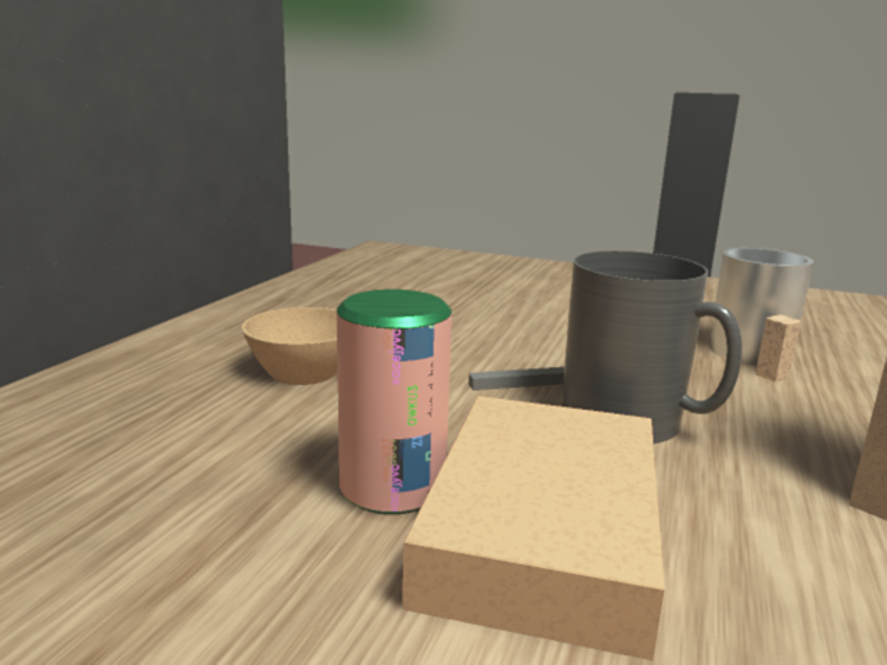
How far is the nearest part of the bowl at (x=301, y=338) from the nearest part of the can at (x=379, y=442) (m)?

0.12 metres

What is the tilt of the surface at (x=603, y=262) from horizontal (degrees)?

90 degrees

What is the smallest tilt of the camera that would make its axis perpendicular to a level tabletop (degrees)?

71 degrees

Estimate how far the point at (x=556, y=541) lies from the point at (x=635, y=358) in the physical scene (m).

0.19 metres

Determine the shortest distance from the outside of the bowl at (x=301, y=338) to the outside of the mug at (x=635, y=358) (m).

0.17 metres

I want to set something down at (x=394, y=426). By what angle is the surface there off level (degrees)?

90 degrees

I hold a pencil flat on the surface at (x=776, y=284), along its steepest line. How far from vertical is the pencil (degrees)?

0 degrees

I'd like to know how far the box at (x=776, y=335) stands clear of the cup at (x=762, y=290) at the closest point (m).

0.01 metres

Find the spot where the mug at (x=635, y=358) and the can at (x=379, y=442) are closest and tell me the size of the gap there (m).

0.12 metres

